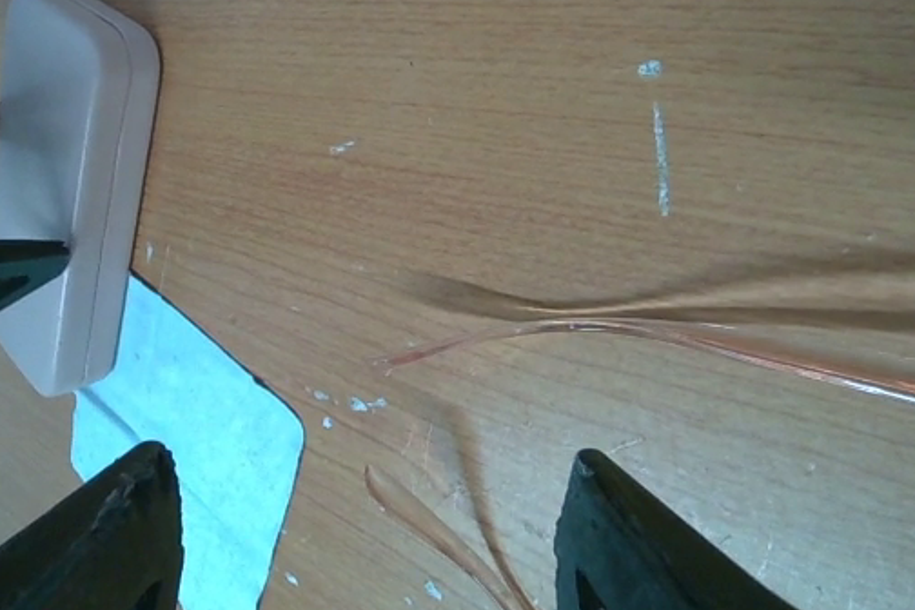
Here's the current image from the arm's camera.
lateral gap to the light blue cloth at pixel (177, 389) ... 7.8 cm to the left
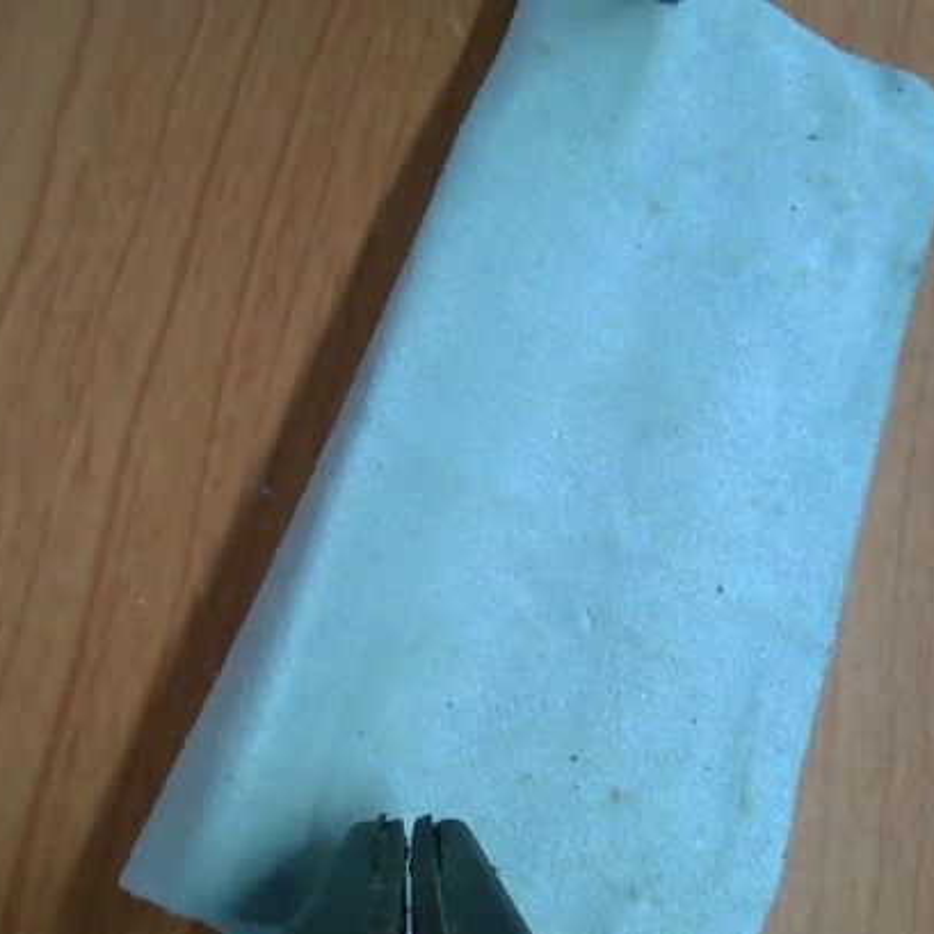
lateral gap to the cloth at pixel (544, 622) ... 1.6 cm to the right
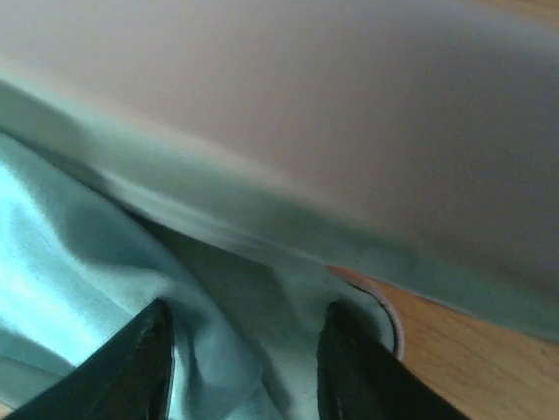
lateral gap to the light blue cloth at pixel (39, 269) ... 5.5 cm to the left
